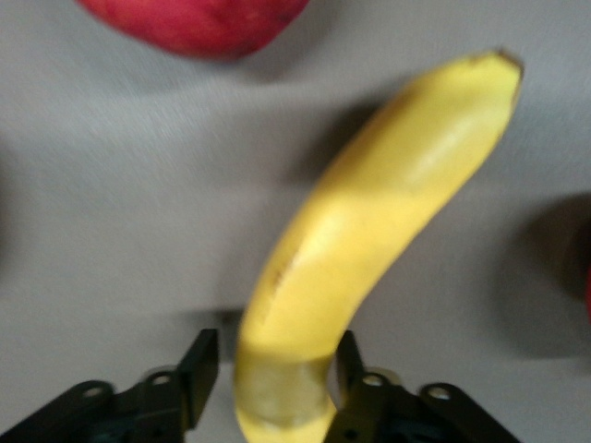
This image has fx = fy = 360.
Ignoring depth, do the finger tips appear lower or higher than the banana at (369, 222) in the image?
lower
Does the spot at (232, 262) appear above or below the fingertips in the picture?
above
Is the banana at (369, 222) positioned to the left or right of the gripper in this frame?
right
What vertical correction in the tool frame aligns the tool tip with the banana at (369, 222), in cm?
up by 6.7 centimeters
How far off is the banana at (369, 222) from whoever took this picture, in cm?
11.3 centimeters
